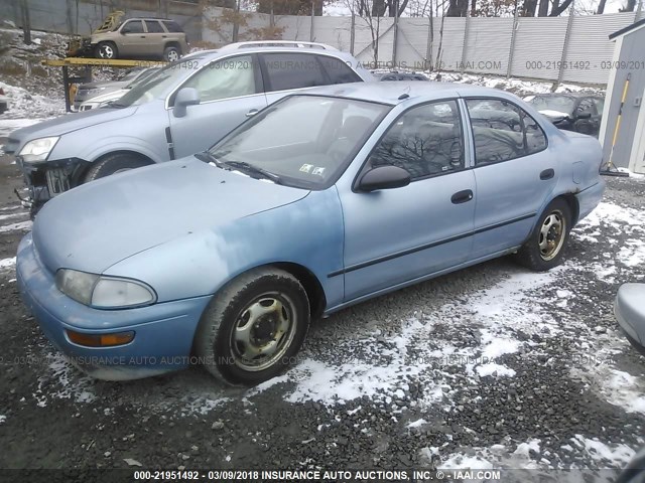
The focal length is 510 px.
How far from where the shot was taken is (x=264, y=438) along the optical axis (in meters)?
2.51

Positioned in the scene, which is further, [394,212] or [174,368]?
[394,212]

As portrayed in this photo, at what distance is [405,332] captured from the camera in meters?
3.47

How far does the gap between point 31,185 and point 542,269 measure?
4798mm

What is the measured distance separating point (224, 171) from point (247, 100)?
2638 mm

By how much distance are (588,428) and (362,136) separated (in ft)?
6.80

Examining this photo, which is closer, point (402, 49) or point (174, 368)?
point (174, 368)

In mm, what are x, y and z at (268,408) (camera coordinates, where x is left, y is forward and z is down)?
(284, 2713, 879)

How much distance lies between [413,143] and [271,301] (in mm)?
1484

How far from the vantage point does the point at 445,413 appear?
107 inches

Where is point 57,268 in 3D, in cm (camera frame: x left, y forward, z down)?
(133, 259, 13)

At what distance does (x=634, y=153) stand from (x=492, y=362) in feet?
23.6

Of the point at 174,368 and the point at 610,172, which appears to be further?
the point at 610,172

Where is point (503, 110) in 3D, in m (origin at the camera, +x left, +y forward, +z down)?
(-1.45, 4.12, -1.05)

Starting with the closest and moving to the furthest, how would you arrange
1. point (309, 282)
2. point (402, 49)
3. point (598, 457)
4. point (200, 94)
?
point (598, 457), point (309, 282), point (200, 94), point (402, 49)

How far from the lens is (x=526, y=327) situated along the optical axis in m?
3.60

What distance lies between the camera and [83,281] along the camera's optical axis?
246 cm

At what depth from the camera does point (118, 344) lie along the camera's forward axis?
2.42 meters

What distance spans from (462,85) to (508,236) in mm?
1260

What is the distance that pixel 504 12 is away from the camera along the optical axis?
29281mm

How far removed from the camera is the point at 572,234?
5.53 meters

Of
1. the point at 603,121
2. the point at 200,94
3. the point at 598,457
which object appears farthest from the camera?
the point at 603,121

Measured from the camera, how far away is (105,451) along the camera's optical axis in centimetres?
239
